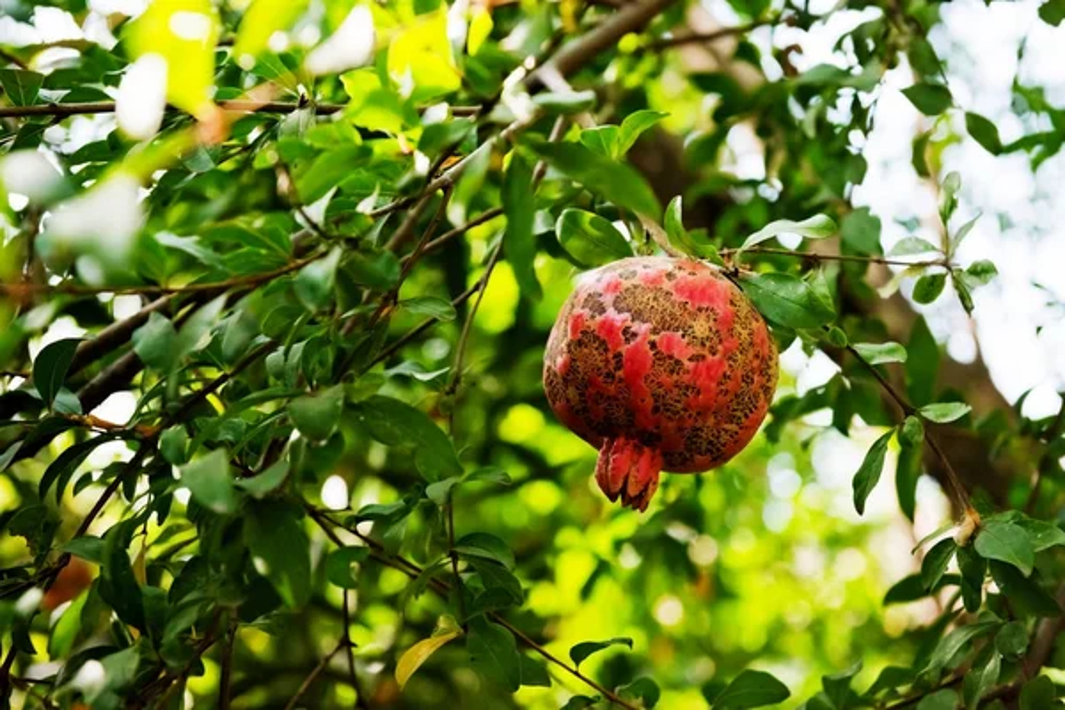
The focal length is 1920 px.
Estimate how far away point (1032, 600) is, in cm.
78.5
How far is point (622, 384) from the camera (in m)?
0.728
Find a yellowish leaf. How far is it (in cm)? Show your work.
Position in the image: (426, 648)
Edge pixels: (396, 678), (455, 622)
Size in pixels = √((455 − 396)² + (678 − 622)²) = 81 px
Physical size ≈ 3.3 cm
Distance from the camera = focal length × physical size / size in pixels = 1920 × 3.3 / 81 = 78.2 cm
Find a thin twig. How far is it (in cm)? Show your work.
Position in the image: (833, 256)
Edge pixels: (721, 251), (948, 265)
Size in pixels = √((948 − 721)² + (265 − 251)²) = 227 px
Physical size ≈ 9.2 cm
Distance from the camera = focal length × physical size / size in pixels = 1920 × 9.2 / 227 = 77.8 cm
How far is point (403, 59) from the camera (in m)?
0.663
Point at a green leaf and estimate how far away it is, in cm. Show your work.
Position in the image: (520, 224)
Edge pixels: (513, 151), (526, 295)
Size in pixels = √((526 − 513)² + (295 − 151)²) = 145 px
Physical size ≈ 4.8 cm
Distance from the camera = focal length × physical size / size in pixels = 1920 × 4.8 / 145 = 63.6 cm
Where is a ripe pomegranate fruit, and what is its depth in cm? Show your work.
Position in the image: (659, 371)
Edge pixels: (638, 508), (677, 260)
Size in pixels = √((677 − 638)² + (508 − 260)²) = 251 px
Physical size ≈ 9.6 cm
Distance from the camera = focal length × physical size / size in pixels = 1920 × 9.6 / 251 = 73.4 cm
